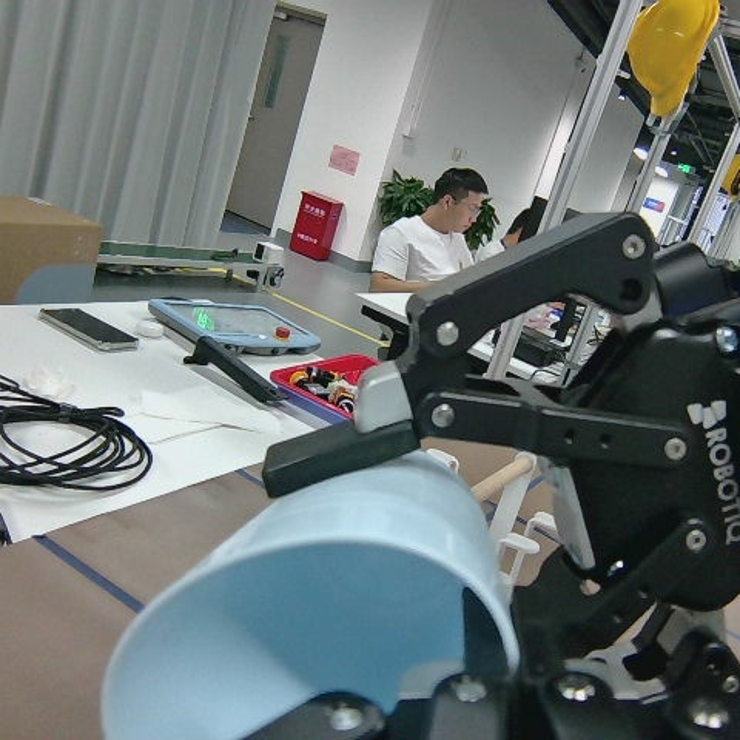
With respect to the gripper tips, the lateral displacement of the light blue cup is 2in to the left.
